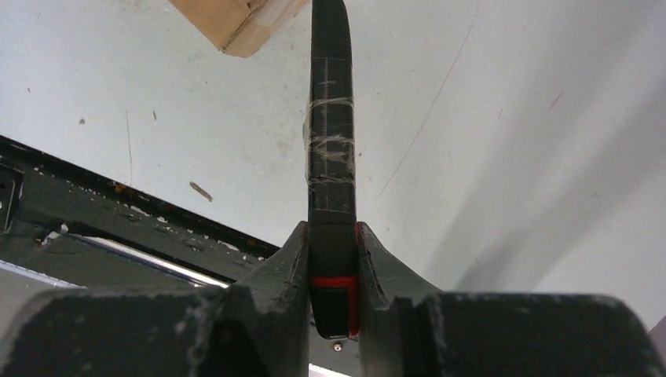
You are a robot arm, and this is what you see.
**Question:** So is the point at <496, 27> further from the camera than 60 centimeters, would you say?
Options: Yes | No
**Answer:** No

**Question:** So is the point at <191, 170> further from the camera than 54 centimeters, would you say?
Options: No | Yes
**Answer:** No

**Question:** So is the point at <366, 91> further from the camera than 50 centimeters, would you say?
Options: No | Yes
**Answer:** No

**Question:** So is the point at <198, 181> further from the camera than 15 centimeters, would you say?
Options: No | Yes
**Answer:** Yes

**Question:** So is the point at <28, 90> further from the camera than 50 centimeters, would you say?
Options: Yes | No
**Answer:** No

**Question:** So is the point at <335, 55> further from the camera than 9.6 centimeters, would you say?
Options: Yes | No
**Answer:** Yes

